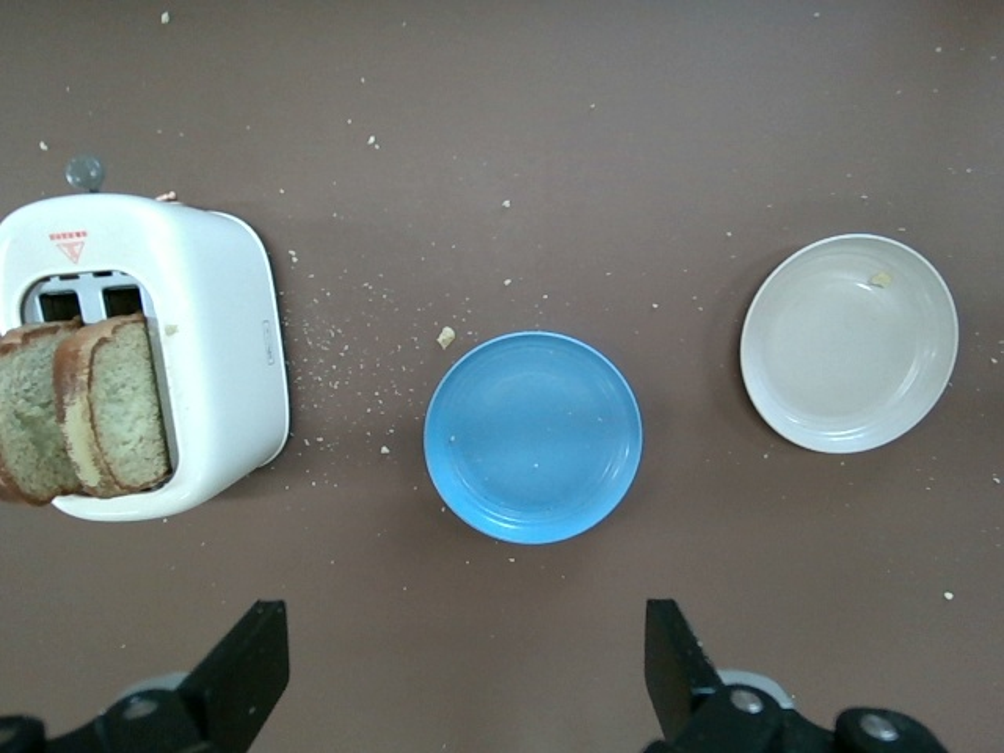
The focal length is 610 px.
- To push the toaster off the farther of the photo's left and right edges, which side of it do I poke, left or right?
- Left
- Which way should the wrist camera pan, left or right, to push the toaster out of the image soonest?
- Right
